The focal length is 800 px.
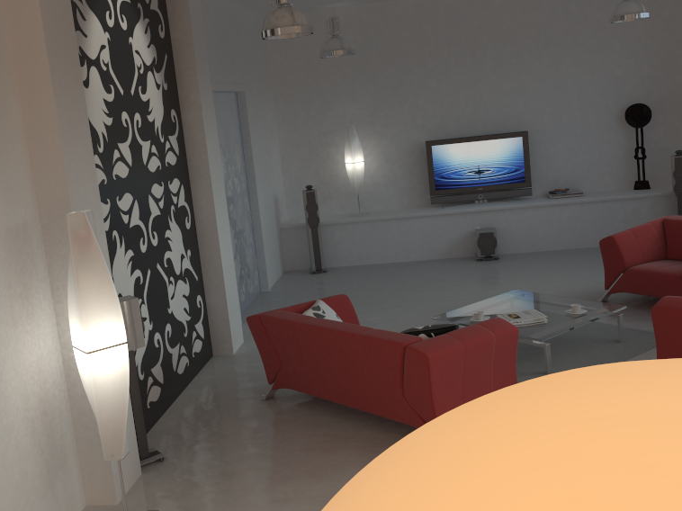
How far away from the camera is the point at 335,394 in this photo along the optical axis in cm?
552

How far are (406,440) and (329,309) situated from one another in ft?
15.7

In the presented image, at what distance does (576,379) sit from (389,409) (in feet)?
13.1

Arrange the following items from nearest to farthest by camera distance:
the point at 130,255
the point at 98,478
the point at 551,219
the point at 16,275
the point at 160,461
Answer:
the point at 16,275, the point at 98,478, the point at 160,461, the point at 130,255, the point at 551,219

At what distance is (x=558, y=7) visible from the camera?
10.6m

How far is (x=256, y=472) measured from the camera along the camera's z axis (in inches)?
196

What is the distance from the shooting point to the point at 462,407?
4.28 feet

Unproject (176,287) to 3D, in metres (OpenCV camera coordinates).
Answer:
(-1.37, 0.27, 6.61)

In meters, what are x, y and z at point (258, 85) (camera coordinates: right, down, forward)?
(-1.07, -2.22, 10.31)

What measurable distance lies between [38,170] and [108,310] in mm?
913

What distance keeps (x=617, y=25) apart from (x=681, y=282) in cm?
474

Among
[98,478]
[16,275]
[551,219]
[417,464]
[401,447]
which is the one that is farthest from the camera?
[551,219]

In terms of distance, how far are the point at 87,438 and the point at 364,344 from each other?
176 centimetres

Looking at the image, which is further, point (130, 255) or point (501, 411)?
point (130, 255)

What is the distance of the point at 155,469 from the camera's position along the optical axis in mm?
5158

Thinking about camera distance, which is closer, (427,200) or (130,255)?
(130,255)

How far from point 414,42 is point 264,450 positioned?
7130 millimetres

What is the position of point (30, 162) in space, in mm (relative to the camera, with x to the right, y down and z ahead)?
(-1731, -518, 4364)

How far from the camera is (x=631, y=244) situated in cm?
770

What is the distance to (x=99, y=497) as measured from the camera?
15.5 feet

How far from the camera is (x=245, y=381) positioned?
6.68 meters

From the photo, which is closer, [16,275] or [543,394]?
[543,394]

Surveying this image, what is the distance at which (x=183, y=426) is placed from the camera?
5.82 meters
